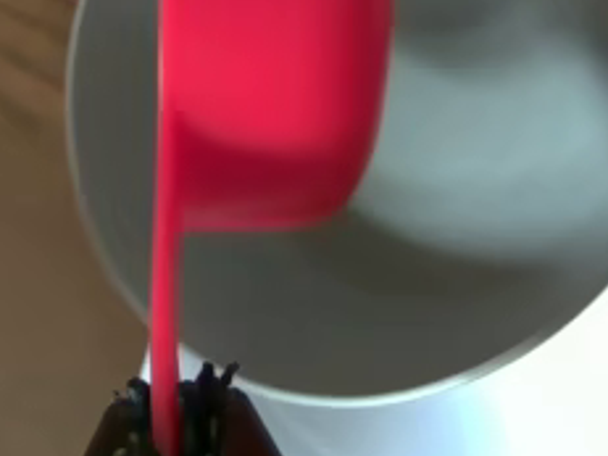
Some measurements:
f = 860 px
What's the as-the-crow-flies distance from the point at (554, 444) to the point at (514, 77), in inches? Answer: Around 2.7in
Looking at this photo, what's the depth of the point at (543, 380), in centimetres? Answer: Around 17.0cm
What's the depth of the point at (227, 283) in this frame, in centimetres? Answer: Around 17.5cm
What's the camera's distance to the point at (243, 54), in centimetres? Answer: Around 9.6cm
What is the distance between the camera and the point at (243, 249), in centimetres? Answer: Around 18.5cm
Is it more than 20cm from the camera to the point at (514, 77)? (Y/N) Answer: N
